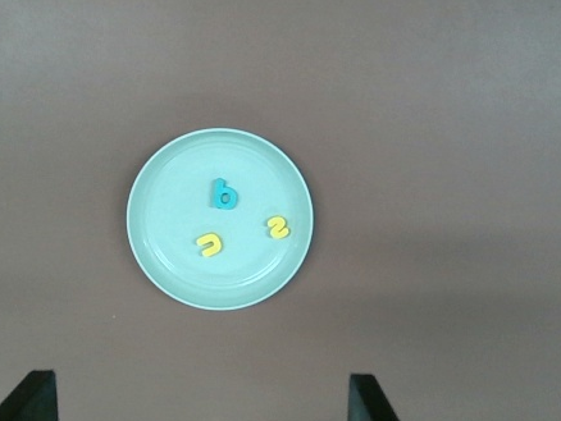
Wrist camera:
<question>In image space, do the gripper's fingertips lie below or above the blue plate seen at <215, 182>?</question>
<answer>below</answer>
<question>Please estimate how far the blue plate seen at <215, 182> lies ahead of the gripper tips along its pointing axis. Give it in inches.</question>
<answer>15.1</answer>
